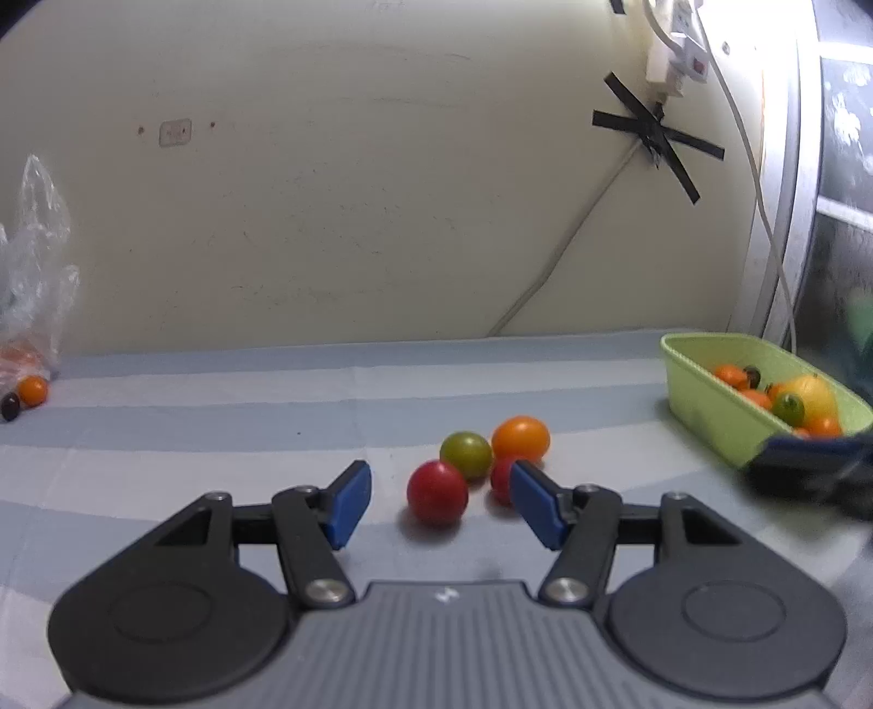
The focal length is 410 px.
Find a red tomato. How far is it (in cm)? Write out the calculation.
Position in the image: (437, 493)
Endpoints: (406, 493), (468, 493)
Size in pixels = 468 - 406 = 62 px
Physical size ≈ 2.8 cm
Depth = focal length · physical size / size in pixels = 410 · 2.8 / 62 = 18.5 cm
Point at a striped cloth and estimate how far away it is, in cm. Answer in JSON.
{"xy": [131, 437], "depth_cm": 21.4}
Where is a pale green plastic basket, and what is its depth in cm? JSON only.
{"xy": [735, 427], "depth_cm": 21.7}
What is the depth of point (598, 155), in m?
0.38
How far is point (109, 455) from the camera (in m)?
0.19
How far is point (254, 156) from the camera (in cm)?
29.8
